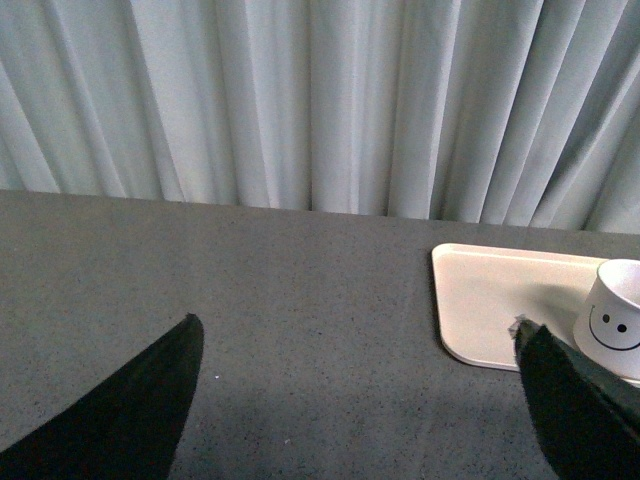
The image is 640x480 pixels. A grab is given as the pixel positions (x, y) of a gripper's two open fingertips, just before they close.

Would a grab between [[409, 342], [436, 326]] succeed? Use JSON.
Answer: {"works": false, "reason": "finger_hits_object"}

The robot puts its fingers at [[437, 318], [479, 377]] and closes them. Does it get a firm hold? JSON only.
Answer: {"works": true}

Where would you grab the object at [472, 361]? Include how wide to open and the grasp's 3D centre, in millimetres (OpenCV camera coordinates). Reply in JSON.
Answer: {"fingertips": [[443, 371], [468, 346]], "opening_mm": 49, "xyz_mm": [139, 115, 404]}

